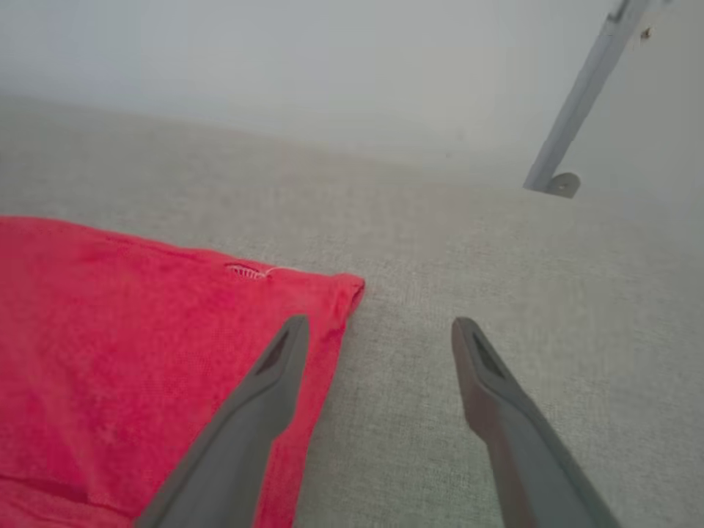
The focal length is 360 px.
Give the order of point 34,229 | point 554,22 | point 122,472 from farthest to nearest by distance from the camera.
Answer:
point 554,22
point 34,229
point 122,472

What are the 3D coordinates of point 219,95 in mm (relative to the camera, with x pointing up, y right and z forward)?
(216, -169, 468)

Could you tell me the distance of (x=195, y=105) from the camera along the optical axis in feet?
1.588

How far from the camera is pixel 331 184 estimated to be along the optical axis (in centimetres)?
29.1

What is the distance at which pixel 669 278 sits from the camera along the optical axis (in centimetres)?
25.6

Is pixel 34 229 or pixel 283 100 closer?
pixel 34 229

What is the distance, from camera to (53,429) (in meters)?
0.165

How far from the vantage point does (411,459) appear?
169 mm

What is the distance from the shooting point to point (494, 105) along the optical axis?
16.23 inches

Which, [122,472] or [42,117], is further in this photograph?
[42,117]

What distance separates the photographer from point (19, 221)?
0.783 ft

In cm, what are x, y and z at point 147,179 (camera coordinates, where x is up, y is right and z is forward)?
(6.4, -15.5, 28.1)

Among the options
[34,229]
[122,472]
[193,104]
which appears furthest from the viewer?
[193,104]

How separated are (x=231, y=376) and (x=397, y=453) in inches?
3.49

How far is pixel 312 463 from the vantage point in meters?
0.166

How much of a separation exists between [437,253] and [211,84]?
0.383 metres

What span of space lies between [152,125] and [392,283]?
0.271 meters

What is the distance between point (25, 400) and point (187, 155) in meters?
0.204

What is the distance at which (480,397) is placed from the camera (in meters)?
0.079

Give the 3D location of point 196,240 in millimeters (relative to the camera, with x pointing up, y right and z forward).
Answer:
(15, -101, 241)

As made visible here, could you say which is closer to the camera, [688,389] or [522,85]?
[688,389]

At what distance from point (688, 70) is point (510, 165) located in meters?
0.206

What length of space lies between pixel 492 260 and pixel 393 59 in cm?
27.5
